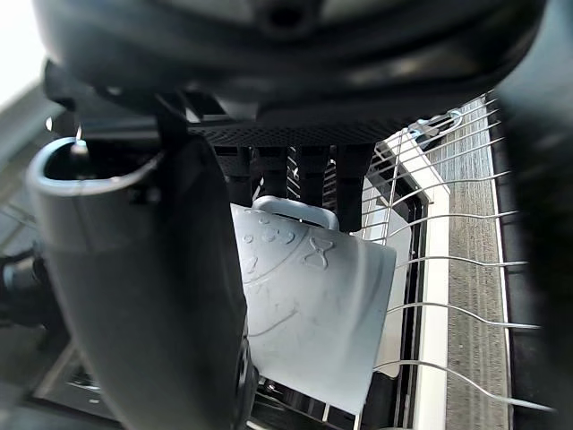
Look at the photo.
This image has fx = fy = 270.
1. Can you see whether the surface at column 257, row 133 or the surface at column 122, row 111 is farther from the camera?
surface at column 257, row 133
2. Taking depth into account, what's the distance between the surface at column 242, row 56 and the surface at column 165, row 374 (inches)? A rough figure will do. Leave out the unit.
3
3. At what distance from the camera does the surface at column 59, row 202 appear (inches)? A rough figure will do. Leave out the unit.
2
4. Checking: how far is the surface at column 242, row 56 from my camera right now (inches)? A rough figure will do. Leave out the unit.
2
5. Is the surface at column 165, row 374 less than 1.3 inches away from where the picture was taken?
No
